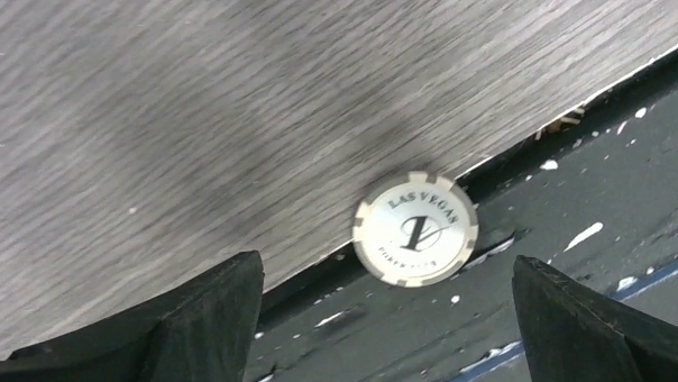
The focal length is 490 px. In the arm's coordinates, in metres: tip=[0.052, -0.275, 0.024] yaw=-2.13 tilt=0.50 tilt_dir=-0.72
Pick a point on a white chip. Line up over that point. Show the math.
White chip: at (415, 219)
Where the gripper would land: (381, 256)
Error right in the picture: about 0.011 m
Error up in the picture: about 0.013 m
Picture right, in the arm's axes = (cos(yaw), sin(yaw)) = (cos(-2.13), sin(-2.13)) = (-0.531, -0.848)
Picture up, in the arm's axes = (-sin(yaw), cos(yaw)) = (0.848, -0.531)
Move = error right * picture right + error up * picture up = 0.011 * (-0.531, -0.848) + 0.013 * (0.848, -0.531) = (0.005, -0.016) m
Target = tip + move = (0.052, -0.275) + (0.005, -0.016) = (0.057, -0.291) m
Distance to move = sqrt(0.005^2 + (-0.016)^2) = 0.017 m
Lined up already (within 0.02 m)? 0.017 < 0.02, so yes
